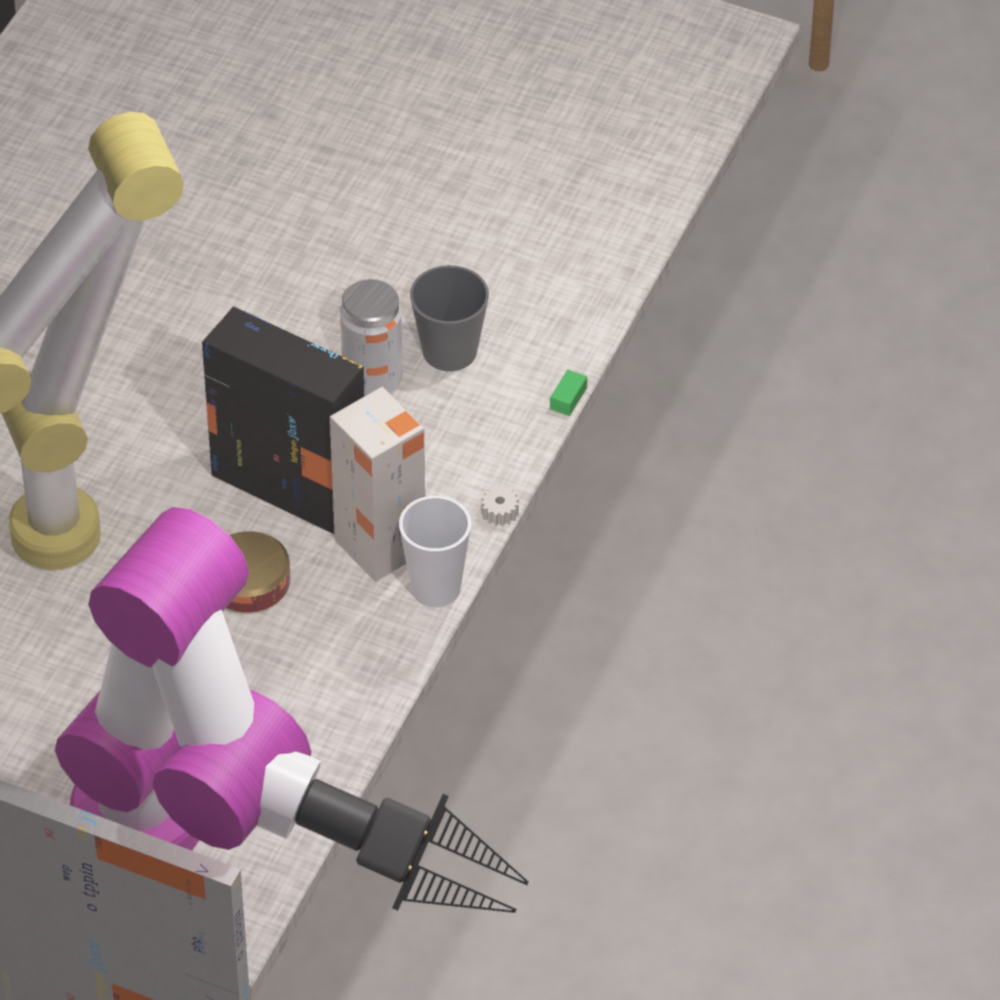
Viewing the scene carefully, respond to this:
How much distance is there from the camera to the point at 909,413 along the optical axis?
548.8 cm

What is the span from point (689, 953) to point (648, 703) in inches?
14.24

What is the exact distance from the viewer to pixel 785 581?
5.312 meters

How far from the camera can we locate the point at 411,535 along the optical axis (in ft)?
14.187

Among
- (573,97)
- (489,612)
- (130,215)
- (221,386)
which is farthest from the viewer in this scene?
(489,612)

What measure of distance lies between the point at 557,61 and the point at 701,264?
0.846m

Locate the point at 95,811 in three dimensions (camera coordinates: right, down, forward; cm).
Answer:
(-38.7, 29.8, 414.2)

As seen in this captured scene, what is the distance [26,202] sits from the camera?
4.708 metres

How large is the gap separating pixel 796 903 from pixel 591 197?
88.2 centimetres

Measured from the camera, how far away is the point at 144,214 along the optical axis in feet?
13.284

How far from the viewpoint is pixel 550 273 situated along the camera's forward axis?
4643mm

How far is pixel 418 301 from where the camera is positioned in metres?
4.529

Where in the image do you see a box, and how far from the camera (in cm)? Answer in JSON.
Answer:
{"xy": [375, 479], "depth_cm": 424.8}

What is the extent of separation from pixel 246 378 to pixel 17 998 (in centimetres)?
65.1

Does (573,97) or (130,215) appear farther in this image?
(573,97)

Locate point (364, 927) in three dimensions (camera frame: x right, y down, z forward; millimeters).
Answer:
(-156, 492, 4981)

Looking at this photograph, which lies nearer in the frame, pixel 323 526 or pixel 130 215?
pixel 130 215

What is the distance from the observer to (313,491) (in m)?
4.374
